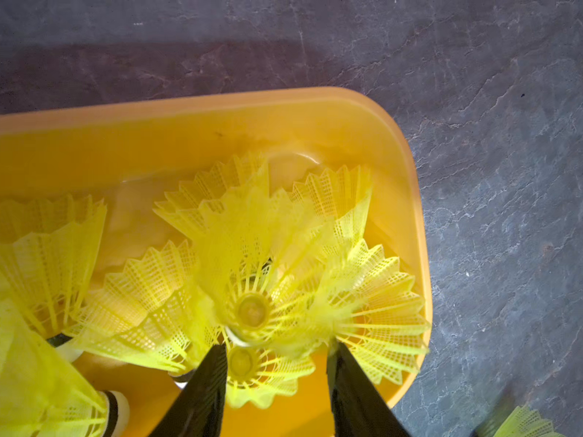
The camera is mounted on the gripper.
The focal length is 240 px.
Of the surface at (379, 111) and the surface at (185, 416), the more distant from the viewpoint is the surface at (379, 111).
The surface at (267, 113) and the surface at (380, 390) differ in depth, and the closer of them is the surface at (267, 113).
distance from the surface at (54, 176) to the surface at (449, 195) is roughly 11 in
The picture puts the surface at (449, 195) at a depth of 10 in.
